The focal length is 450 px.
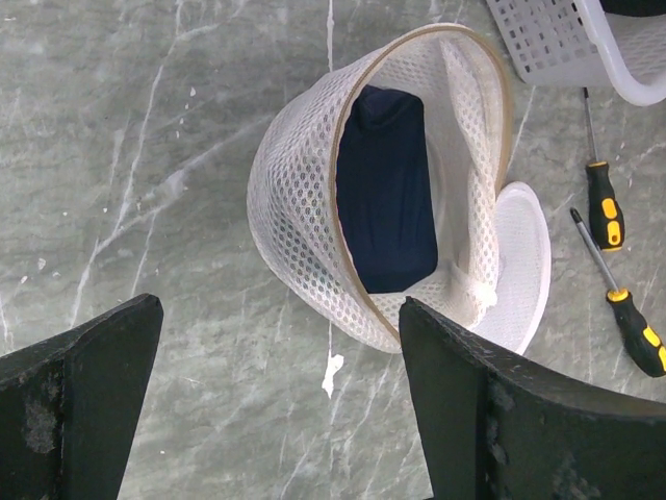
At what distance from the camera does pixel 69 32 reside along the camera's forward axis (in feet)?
0.84

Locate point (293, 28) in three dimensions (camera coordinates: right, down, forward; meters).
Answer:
(-0.028, -0.158, 0.318)

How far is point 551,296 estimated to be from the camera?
44.0 cm

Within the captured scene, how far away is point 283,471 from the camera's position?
1.086 ft

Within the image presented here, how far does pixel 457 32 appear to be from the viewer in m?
0.20

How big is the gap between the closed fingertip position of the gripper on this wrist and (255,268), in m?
0.17

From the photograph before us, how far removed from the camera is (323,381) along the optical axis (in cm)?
34.1

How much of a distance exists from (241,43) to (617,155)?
387mm

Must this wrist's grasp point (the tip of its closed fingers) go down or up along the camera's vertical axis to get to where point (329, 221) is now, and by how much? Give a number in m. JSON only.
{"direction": "up", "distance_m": 0.031}

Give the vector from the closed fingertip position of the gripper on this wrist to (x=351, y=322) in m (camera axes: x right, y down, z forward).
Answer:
(0.028, 0.022, 0.102)

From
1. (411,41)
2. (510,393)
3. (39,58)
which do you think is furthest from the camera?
(39,58)

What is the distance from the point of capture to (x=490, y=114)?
9.80 inches

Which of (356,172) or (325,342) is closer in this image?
(356,172)

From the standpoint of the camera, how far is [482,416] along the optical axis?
85mm

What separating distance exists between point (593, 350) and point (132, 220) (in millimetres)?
450

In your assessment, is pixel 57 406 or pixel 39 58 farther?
pixel 39 58

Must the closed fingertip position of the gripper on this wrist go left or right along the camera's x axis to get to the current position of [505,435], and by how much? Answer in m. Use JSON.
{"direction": "right", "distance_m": 0.047}

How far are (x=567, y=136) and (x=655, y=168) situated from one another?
0.13 meters

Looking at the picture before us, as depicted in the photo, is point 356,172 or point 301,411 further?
point 301,411

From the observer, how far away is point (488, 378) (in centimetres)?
8.4

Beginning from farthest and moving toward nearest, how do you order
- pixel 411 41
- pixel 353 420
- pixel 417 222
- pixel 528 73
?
pixel 528 73, pixel 353 420, pixel 417 222, pixel 411 41

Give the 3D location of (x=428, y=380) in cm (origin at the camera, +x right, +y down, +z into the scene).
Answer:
(2.4, 3.4, 11.9)

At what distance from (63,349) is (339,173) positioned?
0.22 metres

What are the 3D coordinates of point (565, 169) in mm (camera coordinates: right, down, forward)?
(218, -76, 441)

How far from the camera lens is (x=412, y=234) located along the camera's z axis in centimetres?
32.3

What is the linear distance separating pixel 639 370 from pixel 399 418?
30.1 centimetres

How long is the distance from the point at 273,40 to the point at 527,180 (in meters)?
0.26
